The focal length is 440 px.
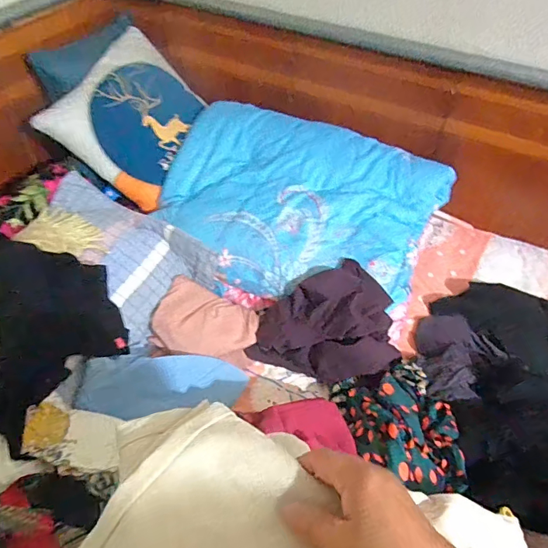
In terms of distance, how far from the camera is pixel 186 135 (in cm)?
112.9

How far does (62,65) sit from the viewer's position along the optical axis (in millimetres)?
1080

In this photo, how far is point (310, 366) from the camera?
0.924 metres

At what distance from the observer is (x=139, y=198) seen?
42.74 inches

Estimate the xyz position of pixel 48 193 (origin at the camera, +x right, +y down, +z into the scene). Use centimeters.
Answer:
(-52.3, -18.8, 101.9)

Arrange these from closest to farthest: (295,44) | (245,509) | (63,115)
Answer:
1. (245,509)
2. (63,115)
3. (295,44)

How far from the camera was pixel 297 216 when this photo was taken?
38.62 inches

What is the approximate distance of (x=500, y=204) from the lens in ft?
3.738

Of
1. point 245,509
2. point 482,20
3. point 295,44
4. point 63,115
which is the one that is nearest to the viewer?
point 245,509

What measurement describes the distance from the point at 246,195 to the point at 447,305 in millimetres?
529

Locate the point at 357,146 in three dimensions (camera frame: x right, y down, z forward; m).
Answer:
(0.202, -0.309, 1.069)

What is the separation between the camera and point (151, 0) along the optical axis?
3.635ft

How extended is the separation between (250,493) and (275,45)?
1128mm

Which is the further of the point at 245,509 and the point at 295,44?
the point at 295,44

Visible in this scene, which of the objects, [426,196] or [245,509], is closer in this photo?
[245,509]

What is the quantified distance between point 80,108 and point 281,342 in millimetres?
718

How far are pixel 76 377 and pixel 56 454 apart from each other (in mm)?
137

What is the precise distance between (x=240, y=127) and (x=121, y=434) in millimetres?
922

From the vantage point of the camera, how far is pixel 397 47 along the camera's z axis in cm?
100.0

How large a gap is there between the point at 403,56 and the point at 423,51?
0.052 meters

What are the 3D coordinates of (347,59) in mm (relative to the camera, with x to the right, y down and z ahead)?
(185, -535, 1098)

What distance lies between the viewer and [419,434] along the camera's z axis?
2.521 feet
